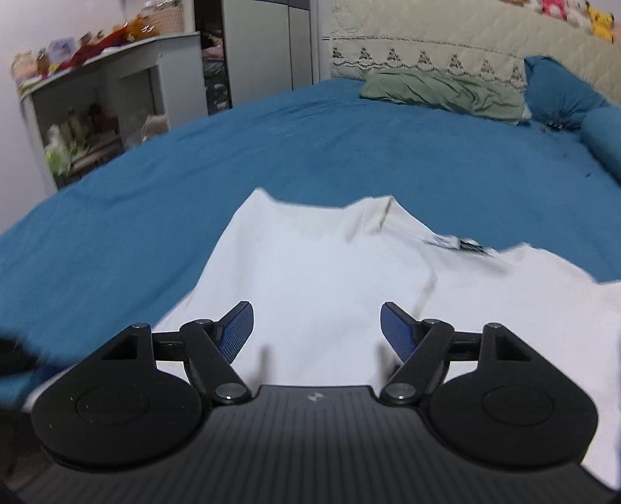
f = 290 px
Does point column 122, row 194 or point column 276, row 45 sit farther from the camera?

point column 276, row 45

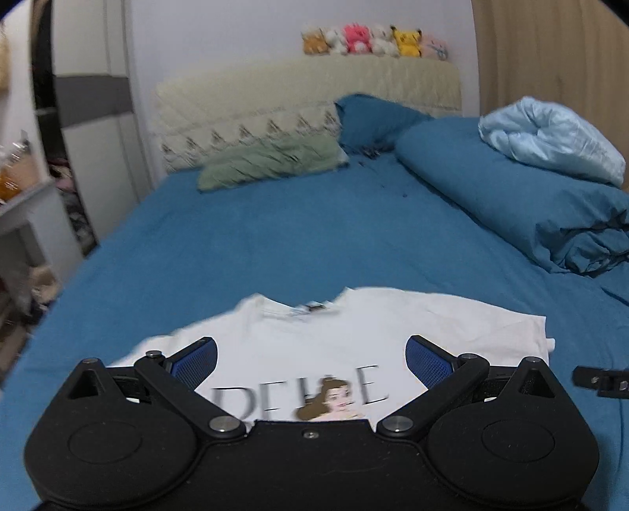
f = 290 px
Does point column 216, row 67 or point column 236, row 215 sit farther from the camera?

point column 216, row 67

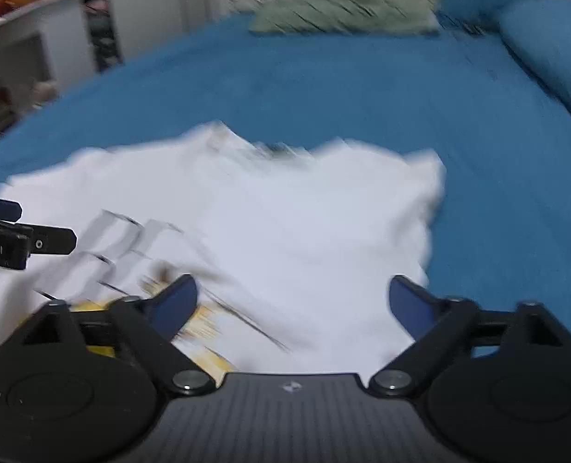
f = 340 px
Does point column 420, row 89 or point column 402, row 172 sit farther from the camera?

point column 420, row 89

